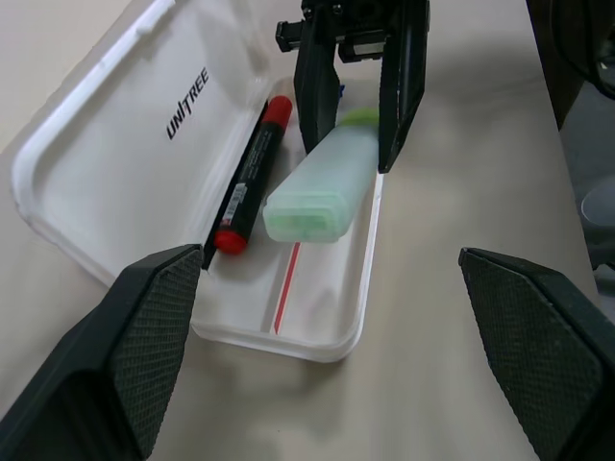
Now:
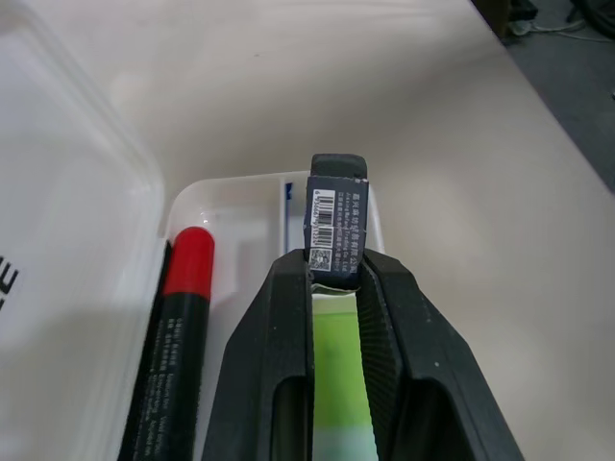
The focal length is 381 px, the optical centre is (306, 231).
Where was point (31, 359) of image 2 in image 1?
[206, 119]
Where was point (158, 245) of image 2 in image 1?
[262, 101]
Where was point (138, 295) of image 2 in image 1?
[249, 119]
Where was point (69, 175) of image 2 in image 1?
[231, 46]
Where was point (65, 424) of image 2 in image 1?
[212, 155]
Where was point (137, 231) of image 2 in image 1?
[253, 90]
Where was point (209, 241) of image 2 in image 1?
[290, 105]
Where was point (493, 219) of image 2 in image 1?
[460, 123]
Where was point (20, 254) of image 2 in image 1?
[210, 72]
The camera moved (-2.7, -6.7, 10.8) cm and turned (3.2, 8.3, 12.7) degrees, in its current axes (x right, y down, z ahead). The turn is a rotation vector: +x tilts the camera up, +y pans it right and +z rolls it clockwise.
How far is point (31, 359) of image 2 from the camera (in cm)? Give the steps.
Match in image 1: (206, 119)
Lens distortion: small
Without the rotation = (206, 119) rotated by (-3.2, -8.3, -12.7) degrees = (125, 168)
Shift in y = 168 - 359 = -191 px
Pixels from centre = 168 - 231 = -63 px
Depth = (focal length * move down - pixels from centre * move ahead) / shift = (381 * (-6.7) - (-63) * 10.8) / (-191) = (-2552.7 - (-680.4)) / (-191) = -1872.3 / (-191) = 9.8 cm
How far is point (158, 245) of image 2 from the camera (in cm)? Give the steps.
Match in image 1: (262, 101)
Lens distortion: small
Without the rotation = (262, 101) rotated by (-3.2, -8.3, -12.7) degrees = (180, 139)
Shift in y = 139 - 245 = -106 px
Pixels from centre = 139 - 231 = -92 px
Depth = (focal length * move down - pixels from centre * move ahead) / shift = (381 * (-6.7) - (-92) * 10.8) / (-106) = (-2552.7 - (-993.6)) / (-106) = -1559.1 / (-106) = 14.7 cm
